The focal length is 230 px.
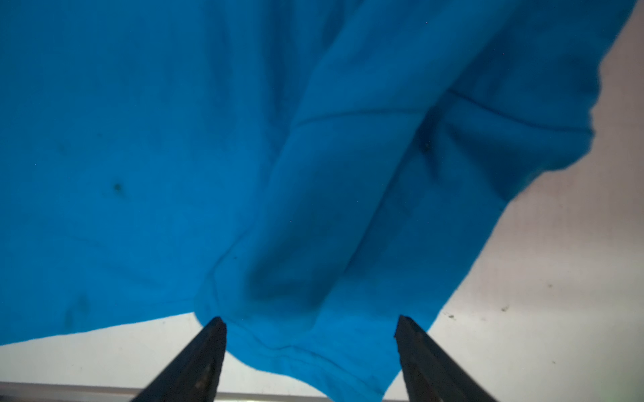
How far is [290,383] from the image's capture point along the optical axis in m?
0.154

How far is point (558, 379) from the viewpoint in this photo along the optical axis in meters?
0.127

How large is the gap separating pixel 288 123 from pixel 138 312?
165mm

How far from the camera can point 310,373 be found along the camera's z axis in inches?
5.80

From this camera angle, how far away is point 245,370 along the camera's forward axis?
15.8cm

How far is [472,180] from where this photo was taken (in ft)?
0.362

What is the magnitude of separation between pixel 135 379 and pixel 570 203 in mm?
301

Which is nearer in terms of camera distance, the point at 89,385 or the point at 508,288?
the point at 508,288

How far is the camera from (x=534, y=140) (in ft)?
0.338

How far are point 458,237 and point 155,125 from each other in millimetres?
176

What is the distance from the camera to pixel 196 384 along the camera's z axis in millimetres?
70

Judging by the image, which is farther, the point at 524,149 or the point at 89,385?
the point at 89,385

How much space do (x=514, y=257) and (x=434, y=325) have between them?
5.3 centimetres

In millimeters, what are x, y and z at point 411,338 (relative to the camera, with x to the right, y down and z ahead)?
(37, 47, 82)

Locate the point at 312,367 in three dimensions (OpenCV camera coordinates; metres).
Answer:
(0.002, 0.102, 0.146)

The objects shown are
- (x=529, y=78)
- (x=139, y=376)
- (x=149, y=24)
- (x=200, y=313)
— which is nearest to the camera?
(x=529, y=78)

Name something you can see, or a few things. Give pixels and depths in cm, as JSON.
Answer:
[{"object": "blue t-shirt", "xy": [278, 156], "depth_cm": 11.8}]

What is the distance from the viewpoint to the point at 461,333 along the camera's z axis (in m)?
0.126
